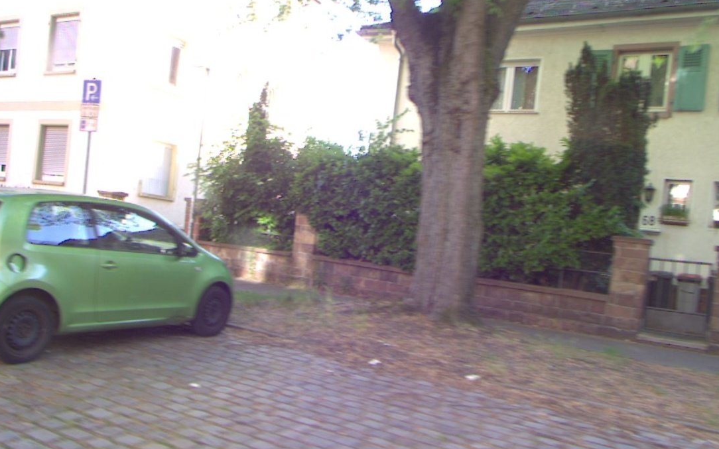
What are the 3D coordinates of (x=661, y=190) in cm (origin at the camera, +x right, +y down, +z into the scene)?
(647, -70, 1447)

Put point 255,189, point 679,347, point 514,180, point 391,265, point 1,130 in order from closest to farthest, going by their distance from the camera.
point 679,347, point 514,180, point 391,265, point 255,189, point 1,130

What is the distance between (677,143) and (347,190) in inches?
282

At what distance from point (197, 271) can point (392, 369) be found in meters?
2.39

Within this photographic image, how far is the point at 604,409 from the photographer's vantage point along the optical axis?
602 centimetres

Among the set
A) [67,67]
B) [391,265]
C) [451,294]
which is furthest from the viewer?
[67,67]

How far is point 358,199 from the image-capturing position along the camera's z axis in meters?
13.3

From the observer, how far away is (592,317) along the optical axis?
11106 mm

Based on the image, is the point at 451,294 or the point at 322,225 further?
the point at 322,225

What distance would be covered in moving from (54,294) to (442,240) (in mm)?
4840

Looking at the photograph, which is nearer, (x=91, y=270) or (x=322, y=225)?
(x=91, y=270)

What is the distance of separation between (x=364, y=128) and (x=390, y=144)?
2.17 ft

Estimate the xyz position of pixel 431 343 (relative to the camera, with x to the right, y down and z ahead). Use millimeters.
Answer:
(831, 1341, 7641)

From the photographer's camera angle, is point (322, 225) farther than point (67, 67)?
No

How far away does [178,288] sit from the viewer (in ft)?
22.9

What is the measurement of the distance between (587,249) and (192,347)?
7.86m

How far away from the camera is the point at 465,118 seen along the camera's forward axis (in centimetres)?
865

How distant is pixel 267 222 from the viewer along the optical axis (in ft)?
46.9

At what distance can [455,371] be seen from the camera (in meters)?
6.85

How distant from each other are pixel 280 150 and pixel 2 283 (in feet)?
32.7

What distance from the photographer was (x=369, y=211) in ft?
42.6

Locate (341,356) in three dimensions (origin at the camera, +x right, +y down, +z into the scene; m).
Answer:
(-0.20, 1.41, 7.22)

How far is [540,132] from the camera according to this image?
15.8 metres
